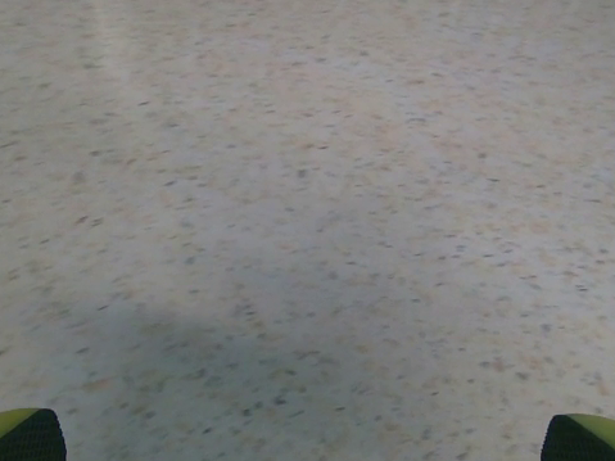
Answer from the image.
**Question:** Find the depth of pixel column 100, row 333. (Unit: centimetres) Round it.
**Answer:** 19 cm

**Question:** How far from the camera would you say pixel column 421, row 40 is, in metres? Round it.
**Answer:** 0.32 m

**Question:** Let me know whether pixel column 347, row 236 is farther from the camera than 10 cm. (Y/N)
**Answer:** Y

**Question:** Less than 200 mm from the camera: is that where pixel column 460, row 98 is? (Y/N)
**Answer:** N

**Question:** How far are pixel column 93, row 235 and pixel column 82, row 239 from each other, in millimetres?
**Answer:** 4 mm

